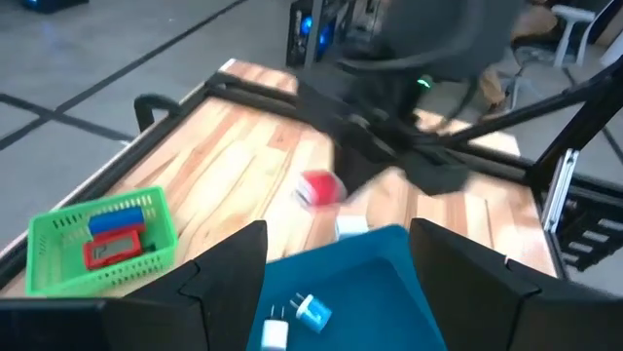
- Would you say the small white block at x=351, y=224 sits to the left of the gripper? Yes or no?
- No
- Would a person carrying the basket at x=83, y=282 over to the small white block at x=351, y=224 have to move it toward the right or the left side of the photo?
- Right
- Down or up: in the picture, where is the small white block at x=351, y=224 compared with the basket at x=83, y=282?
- Up
